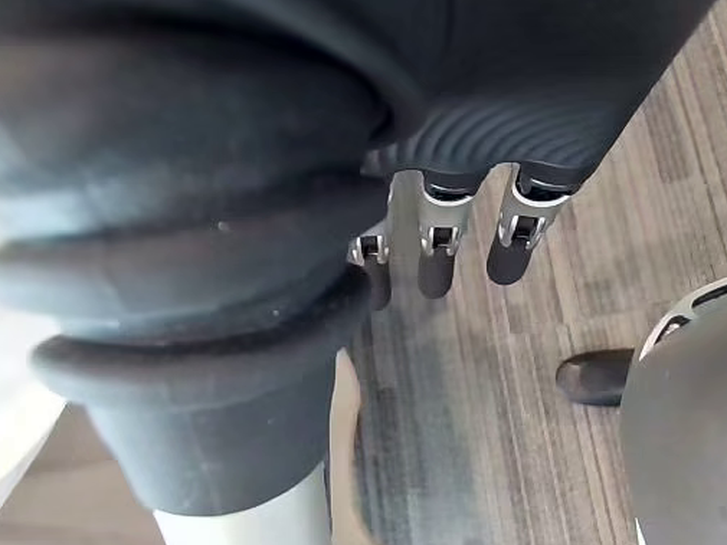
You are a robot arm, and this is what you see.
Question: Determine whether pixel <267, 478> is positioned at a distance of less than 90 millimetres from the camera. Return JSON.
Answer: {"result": true}

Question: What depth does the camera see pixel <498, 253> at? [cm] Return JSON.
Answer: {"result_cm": 18.2}

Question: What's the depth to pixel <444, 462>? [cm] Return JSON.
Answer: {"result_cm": 60.8}

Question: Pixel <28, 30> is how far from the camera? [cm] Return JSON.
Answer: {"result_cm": 3.9}

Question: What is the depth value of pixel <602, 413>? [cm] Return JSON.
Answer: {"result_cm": 53.5}

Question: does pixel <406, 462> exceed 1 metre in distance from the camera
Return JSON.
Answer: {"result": false}

